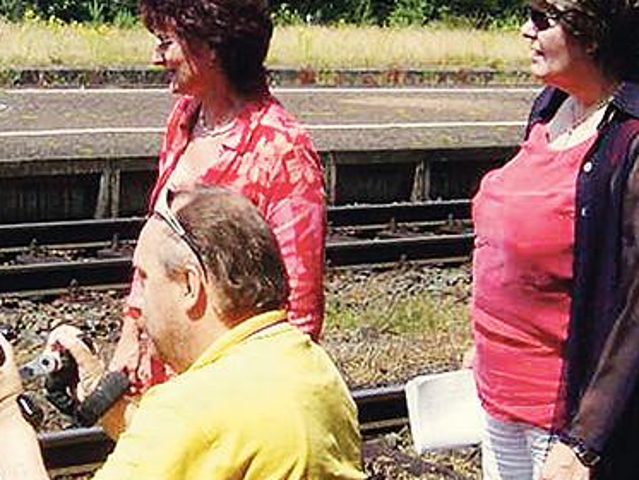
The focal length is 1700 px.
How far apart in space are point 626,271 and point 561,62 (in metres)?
0.50

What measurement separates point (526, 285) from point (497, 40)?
1306 inches

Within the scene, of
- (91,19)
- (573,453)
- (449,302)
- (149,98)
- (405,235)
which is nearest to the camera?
(573,453)

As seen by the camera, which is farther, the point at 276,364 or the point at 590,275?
the point at 590,275

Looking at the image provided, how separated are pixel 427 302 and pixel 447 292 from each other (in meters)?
0.92

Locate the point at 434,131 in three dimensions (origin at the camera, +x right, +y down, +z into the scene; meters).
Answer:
(1.24, -1.18, 18.49)

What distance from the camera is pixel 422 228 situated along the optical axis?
1445 cm

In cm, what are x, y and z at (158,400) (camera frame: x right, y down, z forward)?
(-28, 28, 299)

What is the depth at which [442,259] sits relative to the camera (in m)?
13.1

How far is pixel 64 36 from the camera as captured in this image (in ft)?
98.0

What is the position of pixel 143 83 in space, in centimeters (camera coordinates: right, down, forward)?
(-264, -234, 2529)

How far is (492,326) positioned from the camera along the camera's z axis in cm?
393

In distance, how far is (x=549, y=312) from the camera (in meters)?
3.82

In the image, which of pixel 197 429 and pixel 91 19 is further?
pixel 91 19

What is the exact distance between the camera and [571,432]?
143 inches

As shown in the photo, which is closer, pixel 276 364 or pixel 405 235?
pixel 276 364

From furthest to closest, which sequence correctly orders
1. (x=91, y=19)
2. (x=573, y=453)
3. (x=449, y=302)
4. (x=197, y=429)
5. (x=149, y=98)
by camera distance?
(x=91, y=19)
(x=149, y=98)
(x=449, y=302)
(x=573, y=453)
(x=197, y=429)

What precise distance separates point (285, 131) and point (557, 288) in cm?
83

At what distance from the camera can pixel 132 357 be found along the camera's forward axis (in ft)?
13.4

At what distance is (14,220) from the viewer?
13.6m

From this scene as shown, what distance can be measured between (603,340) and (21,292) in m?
7.75

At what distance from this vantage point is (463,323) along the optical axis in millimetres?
10413

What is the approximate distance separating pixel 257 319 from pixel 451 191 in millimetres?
13179
